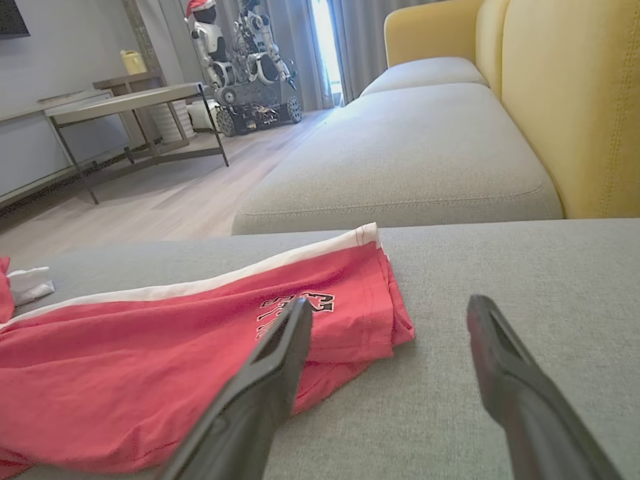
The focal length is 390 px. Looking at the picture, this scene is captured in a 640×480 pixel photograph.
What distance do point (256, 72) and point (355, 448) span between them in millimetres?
3606

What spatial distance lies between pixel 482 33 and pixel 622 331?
219.8 cm

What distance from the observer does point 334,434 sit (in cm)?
20.2

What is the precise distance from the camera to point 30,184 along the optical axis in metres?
2.313

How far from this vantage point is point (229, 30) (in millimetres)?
3777

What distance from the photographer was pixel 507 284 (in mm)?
278

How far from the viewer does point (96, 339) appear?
11.05 inches

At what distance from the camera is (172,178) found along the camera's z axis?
2.485 meters

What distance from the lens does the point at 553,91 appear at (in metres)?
0.638

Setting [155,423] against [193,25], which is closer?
[155,423]

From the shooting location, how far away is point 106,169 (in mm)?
2781

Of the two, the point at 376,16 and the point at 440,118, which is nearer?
the point at 440,118

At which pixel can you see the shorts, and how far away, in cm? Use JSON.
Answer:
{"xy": [133, 356], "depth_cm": 27.0}

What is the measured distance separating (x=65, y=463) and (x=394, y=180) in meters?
0.543

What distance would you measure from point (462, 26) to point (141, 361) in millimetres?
2785

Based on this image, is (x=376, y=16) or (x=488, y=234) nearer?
(x=488, y=234)

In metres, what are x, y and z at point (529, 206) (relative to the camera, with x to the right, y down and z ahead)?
(0.317, -0.053, 0.554)

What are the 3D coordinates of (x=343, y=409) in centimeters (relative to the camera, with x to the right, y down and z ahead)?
(1.3, 9.7, 21.4)
